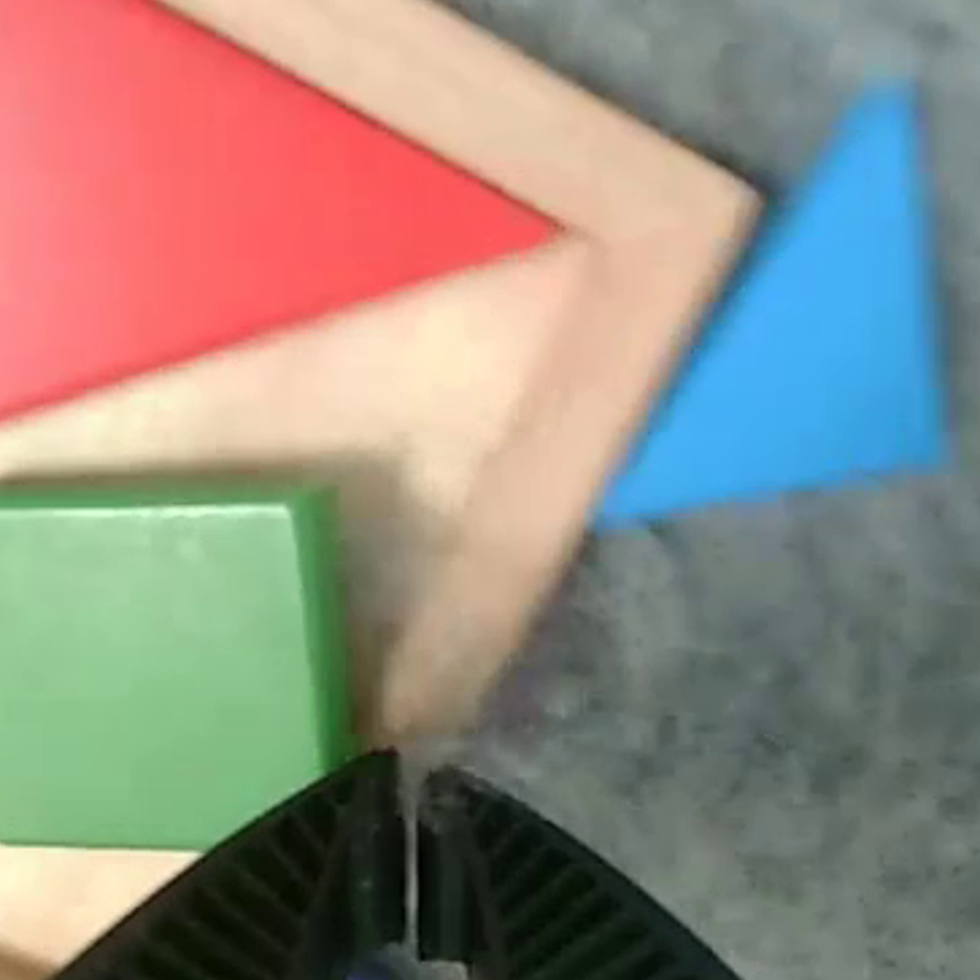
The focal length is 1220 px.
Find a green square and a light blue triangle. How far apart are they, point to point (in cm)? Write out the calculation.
Green square: at (155, 665), depth ≈ 11.7 cm
Light blue triangle: at (813, 336), depth ≈ 11.2 cm
Difference in the image plane ≈ 6.8 cm
Depth difference = 11.7 − 11.2 = 0.5 cm
Distance = √(difference in the image plane² + depth difference²) = √(6.8² + 0.5²) = 6.8 cm
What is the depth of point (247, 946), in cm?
9.9
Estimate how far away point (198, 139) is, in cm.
10.4
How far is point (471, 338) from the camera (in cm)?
11.7
